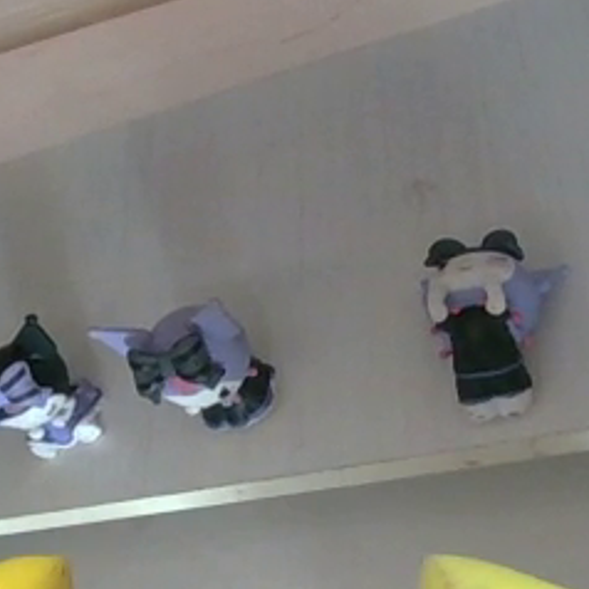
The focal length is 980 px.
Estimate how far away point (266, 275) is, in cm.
39.2
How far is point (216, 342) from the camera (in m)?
0.324
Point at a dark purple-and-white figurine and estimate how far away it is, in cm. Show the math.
Pixel: (191, 362)
Endpoints: (146, 399), (239, 325)
Apparent size = sqrt((239 - 146)^2 + (399 - 325)^2) = 119 px
Real size: about 4.0 cm
Depth = focal length * real size / apparent size = 980 * 4.0 / 119 = 32.9 cm
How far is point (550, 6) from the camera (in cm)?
39.9
